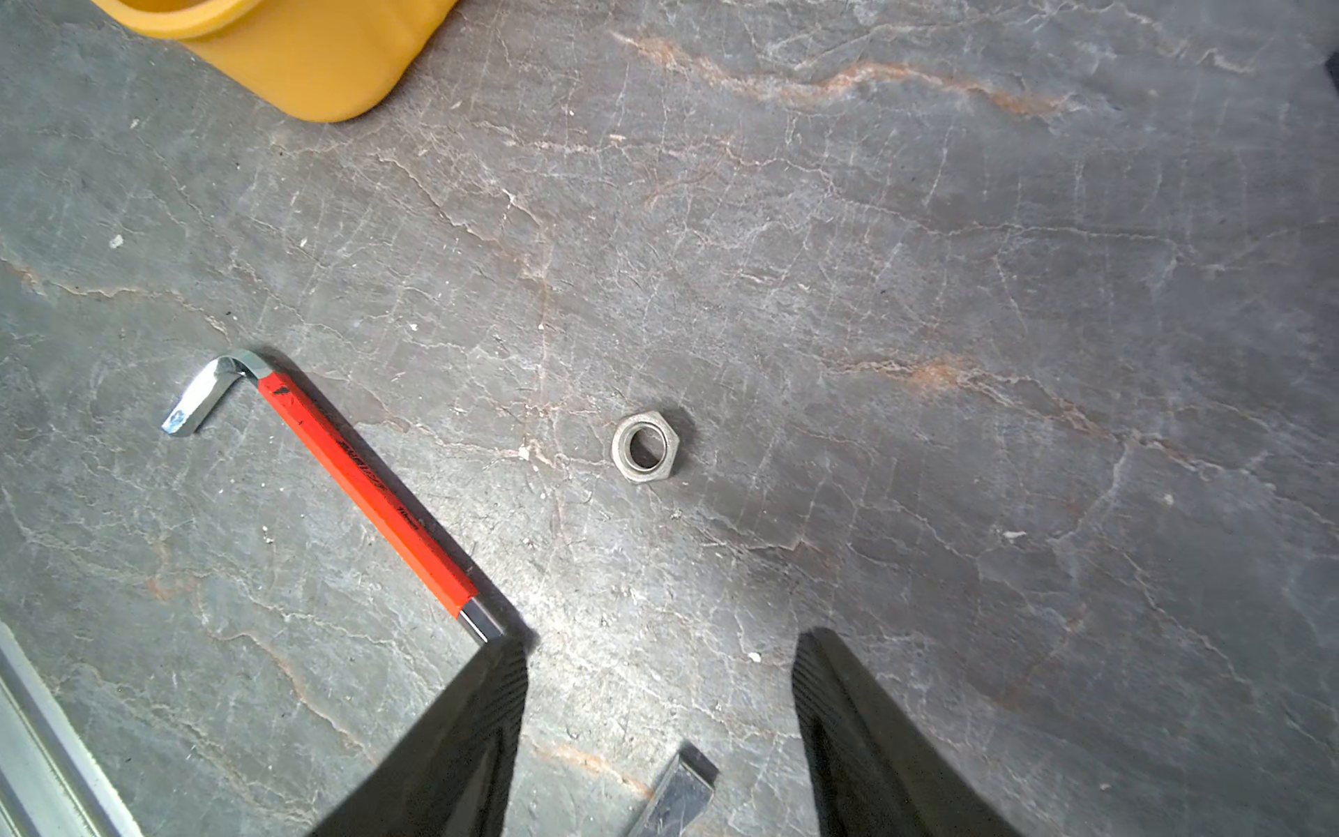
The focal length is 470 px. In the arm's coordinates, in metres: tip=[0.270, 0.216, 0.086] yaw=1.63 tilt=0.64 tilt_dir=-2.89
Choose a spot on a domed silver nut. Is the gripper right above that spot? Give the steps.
Domed silver nut: pixel (644, 448)
Going straight down, the gripper lands at: (691, 594)
Error right in the image ≈ -0.017 m
Error up in the image ≈ 0.049 m
Image right, in the arm's axes = (cos(yaw), sin(yaw)) = (cos(1.63), sin(1.63)) = (-0.059, 0.998)
Image up, in the arm's axes = (-sin(yaw), cos(yaw)) = (-0.998, -0.059)
Move = error right · image right + error up · image up = -0.017 · (-0.059, 0.998) + 0.049 · (-0.998, -0.059) = (-0.048, -0.020) m
Target = tip + move = (0.270, 0.216) + (-0.048, -0.020) = (0.222, 0.196) m
Distance to move = √((-0.048)² + (-0.020)²) = 0.052 m
Lined up (within 0.02 m)? 0.052 ≥ 0.02, so no
